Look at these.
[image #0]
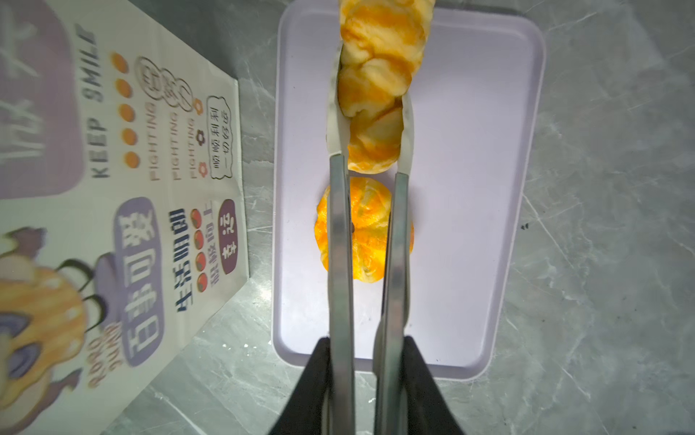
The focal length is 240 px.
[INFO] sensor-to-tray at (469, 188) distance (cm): 27.5
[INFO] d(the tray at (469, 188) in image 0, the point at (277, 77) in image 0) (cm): 23.3
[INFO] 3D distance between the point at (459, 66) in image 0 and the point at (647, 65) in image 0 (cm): 20.4
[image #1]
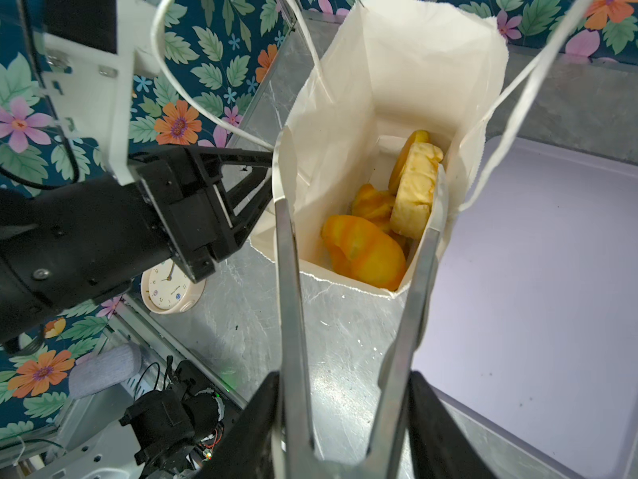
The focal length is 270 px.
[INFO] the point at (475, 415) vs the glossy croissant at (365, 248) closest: glossy croissant at (365, 248)
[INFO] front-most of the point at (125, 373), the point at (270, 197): point at (270, 197)
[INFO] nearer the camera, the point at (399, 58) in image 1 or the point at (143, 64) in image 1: point at (143, 64) in image 1
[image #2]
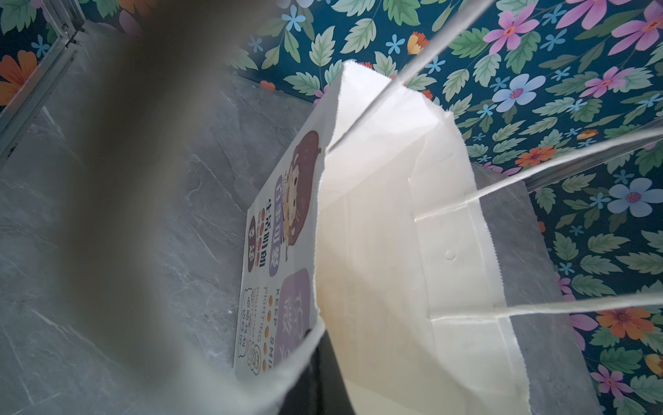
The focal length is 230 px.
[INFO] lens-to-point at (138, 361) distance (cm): 27.1
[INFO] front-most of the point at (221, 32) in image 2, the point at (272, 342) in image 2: point at (272, 342) in image 2
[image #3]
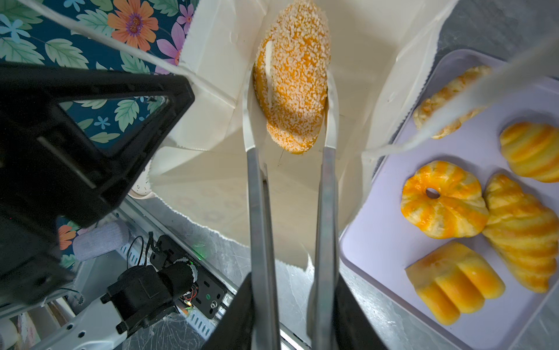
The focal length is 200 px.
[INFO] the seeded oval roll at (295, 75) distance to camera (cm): 13.6
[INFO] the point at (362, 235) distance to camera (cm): 34.6
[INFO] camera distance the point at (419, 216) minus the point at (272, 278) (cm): 22.2
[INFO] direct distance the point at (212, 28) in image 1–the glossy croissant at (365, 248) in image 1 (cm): 55.8
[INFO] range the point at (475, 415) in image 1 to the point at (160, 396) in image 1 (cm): 42.8
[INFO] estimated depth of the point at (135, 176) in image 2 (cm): 33.8
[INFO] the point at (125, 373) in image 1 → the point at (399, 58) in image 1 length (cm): 66.7
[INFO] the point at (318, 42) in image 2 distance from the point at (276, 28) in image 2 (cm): 7.7
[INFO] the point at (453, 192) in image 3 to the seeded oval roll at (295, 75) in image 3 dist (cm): 28.6
